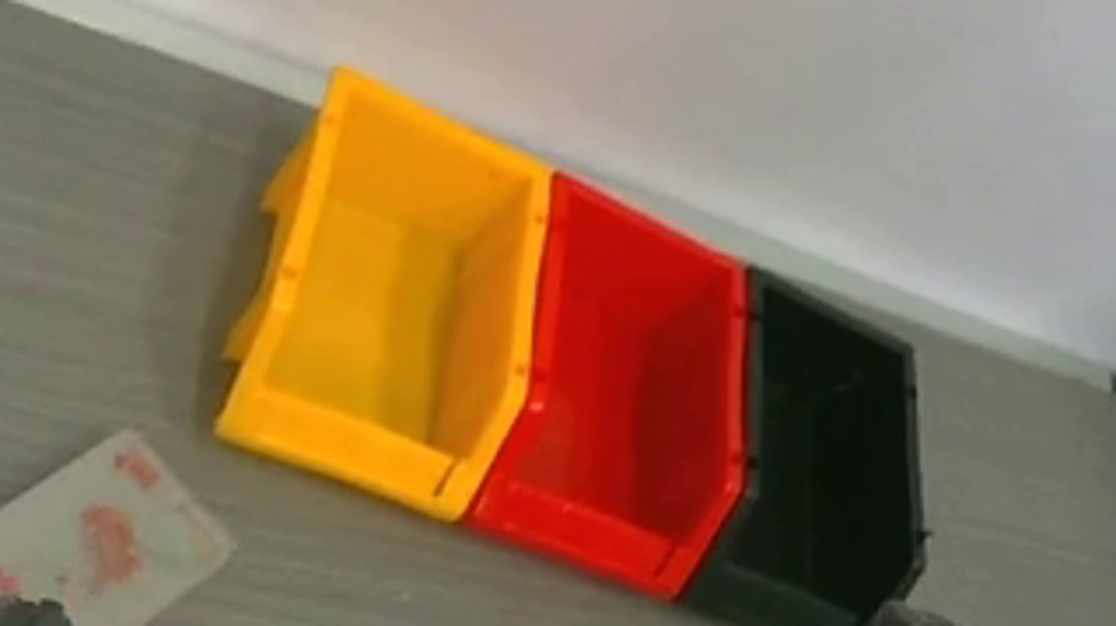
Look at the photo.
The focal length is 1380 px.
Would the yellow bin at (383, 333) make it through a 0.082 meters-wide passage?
no
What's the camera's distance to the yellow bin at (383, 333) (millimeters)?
686 millimeters
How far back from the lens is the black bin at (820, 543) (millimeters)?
767 millimeters
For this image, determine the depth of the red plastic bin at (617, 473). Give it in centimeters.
72.7 centimeters
